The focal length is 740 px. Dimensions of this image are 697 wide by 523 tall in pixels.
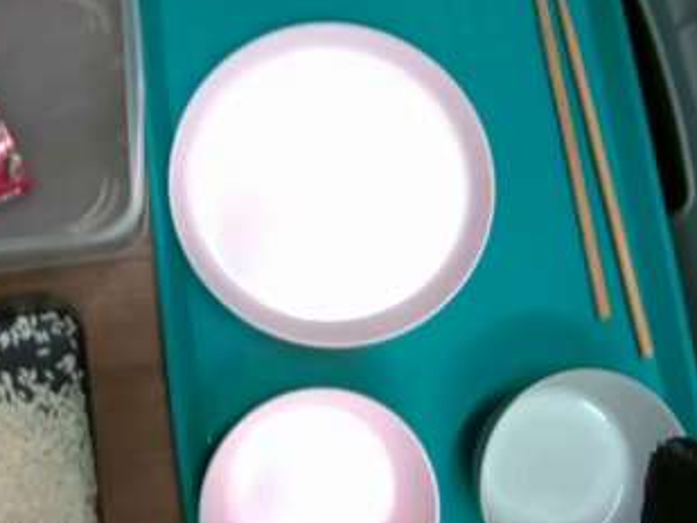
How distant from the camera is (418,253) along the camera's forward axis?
0.43 m

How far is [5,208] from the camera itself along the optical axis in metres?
0.40

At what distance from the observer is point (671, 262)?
17.87 inches

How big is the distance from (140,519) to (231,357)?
99 millimetres

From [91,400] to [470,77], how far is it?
0.29 meters

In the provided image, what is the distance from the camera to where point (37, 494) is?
1.264ft

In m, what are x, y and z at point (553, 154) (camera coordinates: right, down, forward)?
(0.127, -0.067, 0.462)

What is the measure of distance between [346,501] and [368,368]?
73 mm

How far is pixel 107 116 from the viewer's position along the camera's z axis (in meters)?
0.41

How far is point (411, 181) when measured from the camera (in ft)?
1.43

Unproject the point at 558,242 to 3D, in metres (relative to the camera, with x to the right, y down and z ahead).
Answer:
(0.127, -0.013, 0.457)

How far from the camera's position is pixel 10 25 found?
40.7cm

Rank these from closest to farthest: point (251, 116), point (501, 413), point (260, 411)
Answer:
point (260, 411)
point (501, 413)
point (251, 116)

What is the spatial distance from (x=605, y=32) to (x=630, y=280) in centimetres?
15.7

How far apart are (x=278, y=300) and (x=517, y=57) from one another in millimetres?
216

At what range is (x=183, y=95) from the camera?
0.42 m

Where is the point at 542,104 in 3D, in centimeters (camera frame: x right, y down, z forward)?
(12.1, -9.9, 46.3)

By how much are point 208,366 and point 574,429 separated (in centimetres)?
21.5

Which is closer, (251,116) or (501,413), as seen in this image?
(501,413)

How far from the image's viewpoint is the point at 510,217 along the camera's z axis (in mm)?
453

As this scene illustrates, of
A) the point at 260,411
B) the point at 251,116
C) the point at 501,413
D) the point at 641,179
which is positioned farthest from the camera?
the point at 641,179

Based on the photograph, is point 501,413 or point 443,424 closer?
point 501,413

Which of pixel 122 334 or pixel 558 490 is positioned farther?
pixel 558 490
